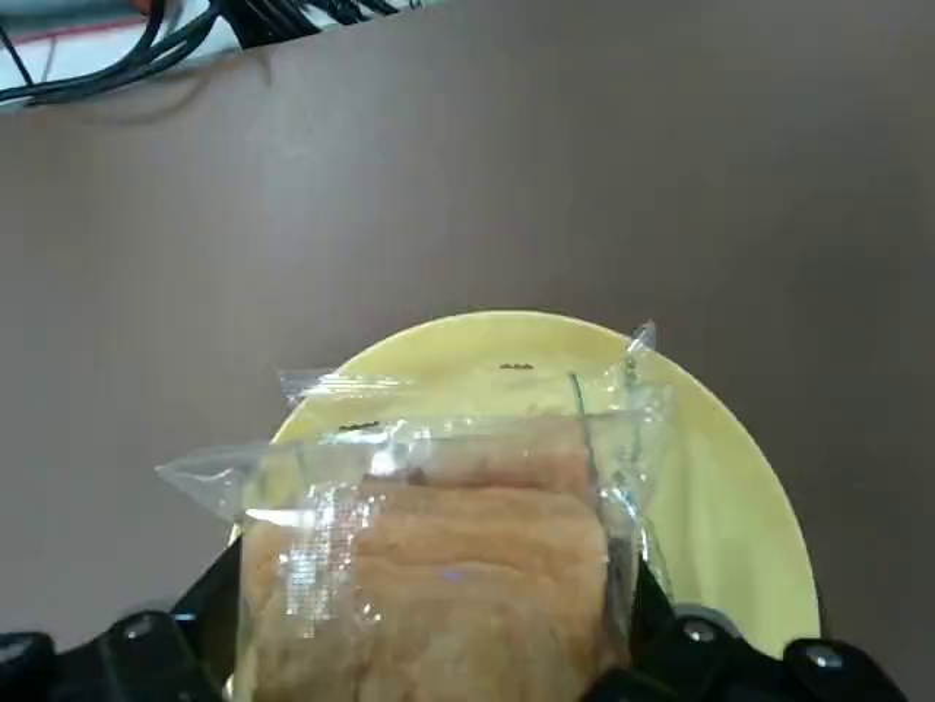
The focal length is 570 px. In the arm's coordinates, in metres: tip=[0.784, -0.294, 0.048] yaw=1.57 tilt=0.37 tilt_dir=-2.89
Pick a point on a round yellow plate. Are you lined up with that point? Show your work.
Round yellow plate: pixel (732, 499)
Where the gripper would land: (439, 543)
Gap right in the image ≈ 0.089 m
Gap up in the image ≈ 0.011 m
Image right, in the arm's axes = (cos(yaw), sin(yaw)) = (cos(1.57), sin(1.57)) = (0.001, 1.000)
Image up, in the arm's axes = (-sin(yaw), cos(yaw)) = (-1.000, 0.001)
Move = gap right * image right + gap up * image up = 0.089 * (0.001, 1.000) + 0.011 * (-1.000, 0.001) = (-0.011, 0.089) m
Target = tip + move = (0.784, -0.294) + (-0.011, 0.089) = (0.773, -0.205) m
Length of the move = sqrt((-0.011)^2 + 0.089^2) = 0.090 m
Lined up (within 0.02 m)? 0.090 >= 0.02, so no
